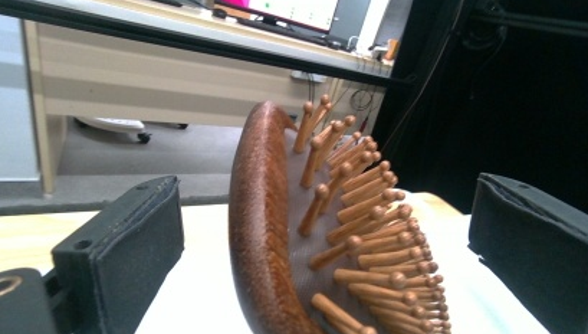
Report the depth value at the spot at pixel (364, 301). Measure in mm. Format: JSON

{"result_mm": 68}

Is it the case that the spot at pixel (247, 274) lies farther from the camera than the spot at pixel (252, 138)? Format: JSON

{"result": false}

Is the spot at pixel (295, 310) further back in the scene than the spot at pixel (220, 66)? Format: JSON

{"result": false}

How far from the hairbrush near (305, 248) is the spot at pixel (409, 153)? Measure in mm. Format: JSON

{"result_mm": 1444}

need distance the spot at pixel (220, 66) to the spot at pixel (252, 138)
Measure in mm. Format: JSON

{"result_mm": 1254}

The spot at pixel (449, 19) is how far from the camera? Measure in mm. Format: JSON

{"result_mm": 1185}

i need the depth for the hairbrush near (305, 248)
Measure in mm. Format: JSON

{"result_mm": 71}

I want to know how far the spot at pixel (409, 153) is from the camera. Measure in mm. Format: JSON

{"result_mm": 1416}

